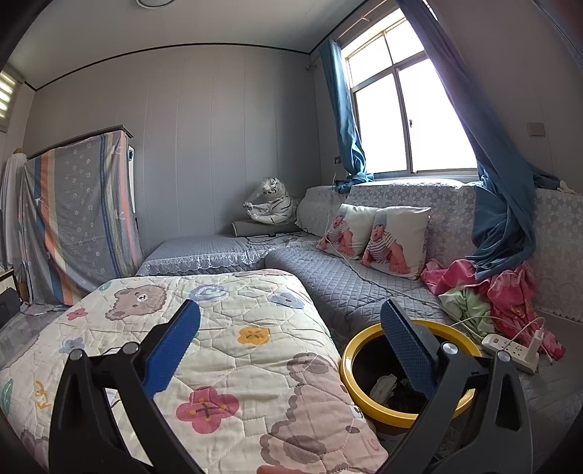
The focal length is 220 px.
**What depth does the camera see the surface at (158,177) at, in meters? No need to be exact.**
2.10 meters

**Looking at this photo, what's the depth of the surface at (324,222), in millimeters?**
2004 millimeters

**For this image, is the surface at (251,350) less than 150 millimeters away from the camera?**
nope

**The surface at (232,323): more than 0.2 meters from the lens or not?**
yep

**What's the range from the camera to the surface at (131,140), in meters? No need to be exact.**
1.89 meters

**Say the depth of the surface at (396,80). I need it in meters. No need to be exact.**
1.51 meters

